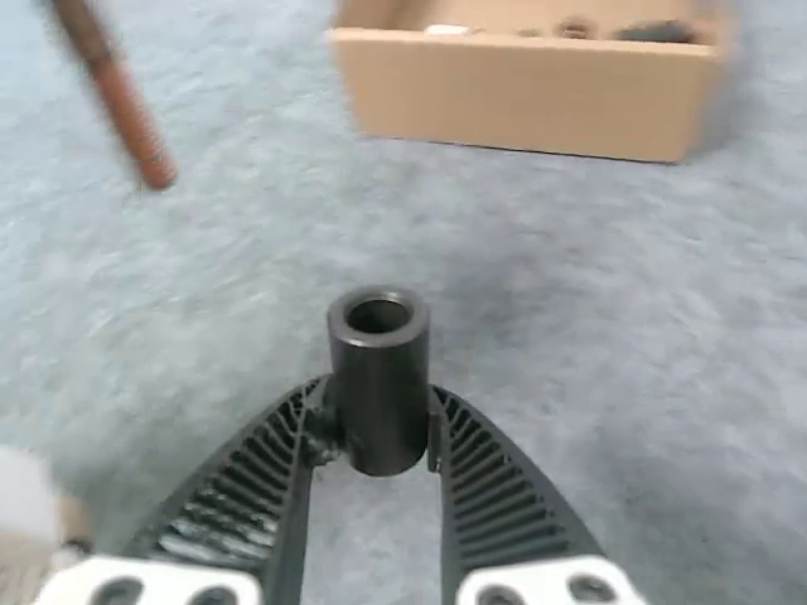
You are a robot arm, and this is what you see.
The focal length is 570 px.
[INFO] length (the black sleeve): 0.042 m
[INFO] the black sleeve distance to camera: 0.110 m
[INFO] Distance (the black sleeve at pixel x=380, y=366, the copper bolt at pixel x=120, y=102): 0.091 m
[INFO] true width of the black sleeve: 0.020 m
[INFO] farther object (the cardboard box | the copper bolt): the cardboard box
